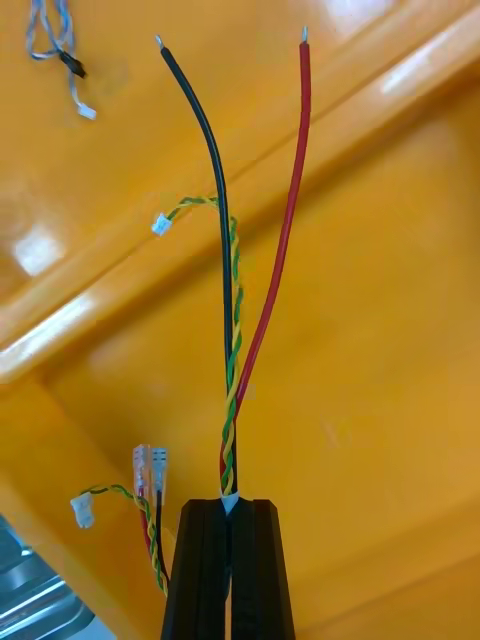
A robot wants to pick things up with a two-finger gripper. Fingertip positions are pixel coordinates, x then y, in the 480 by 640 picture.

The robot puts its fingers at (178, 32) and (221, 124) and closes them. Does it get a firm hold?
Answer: No

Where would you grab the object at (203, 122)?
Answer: [[170, 156], [250, 115]]

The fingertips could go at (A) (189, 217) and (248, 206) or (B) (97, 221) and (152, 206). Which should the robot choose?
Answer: A

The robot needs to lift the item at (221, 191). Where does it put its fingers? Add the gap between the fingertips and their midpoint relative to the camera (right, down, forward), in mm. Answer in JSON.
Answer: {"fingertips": [[178, 211], [257, 200]], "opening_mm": 32, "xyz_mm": [-6, -44, 155]}

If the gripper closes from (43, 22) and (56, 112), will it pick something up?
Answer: No

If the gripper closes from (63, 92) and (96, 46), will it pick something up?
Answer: Yes

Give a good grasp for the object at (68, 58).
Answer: [[62, 90], [95, 46]]

